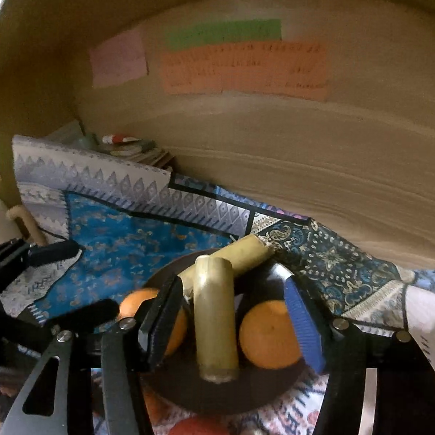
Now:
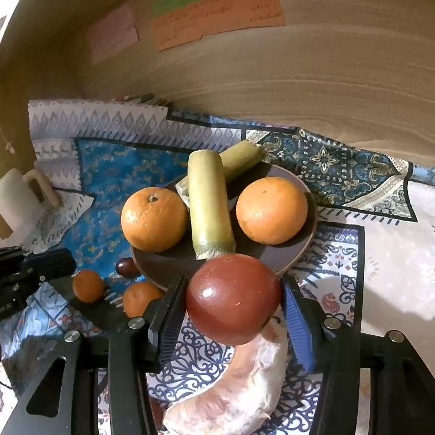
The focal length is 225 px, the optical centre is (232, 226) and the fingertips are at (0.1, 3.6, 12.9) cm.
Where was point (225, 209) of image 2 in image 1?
[233, 335]
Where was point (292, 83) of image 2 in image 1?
[317, 171]
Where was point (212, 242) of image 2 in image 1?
[218, 368]
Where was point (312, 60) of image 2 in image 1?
[346, 150]
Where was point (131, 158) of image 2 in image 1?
[125, 224]
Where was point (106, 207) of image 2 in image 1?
[95, 270]
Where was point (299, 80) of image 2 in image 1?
[326, 169]
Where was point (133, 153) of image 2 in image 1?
[128, 220]
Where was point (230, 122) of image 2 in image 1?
[239, 199]
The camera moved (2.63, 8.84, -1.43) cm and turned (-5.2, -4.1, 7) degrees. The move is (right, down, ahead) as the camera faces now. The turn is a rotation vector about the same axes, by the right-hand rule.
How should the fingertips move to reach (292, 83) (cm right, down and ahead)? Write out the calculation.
Match in image 1: (317, 171)
Lens distortion: too large to triangulate
Depth by eye ≈ 24.0 cm
Right of the camera ≈ 7.8 cm
Down from the camera ≈ -18.4 cm
From the fingertips = (right, down, depth) - fingertips = (7.8, -18.4, 24.0) - (0.1, 3.6, 12.9) = (7.7, -22.0, 11.1) cm
If I closed now, would that point be between the fingertips? no
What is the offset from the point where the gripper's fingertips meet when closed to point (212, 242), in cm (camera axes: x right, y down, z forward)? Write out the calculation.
Match in image 1: (218, 368)
Lens distortion: too large to triangulate
Depth by eye ≈ 18.0 cm
Right of the camera = (x - centre x) * depth / focal length = (212 - 232) * 18.0 / 225 = -1.6 cm
Down from the camera = (y - centre y) * depth / focal length = (242 - 226) * 18.0 / 225 = 1.3 cm
From the fingertips = (right, down, depth) - fingertips = (-1.6, 1.3, 18.0) - (0.1, 3.6, 12.9) = (-1.7, -2.3, 5.1) cm
If I closed now, would that point be between the fingertips? no
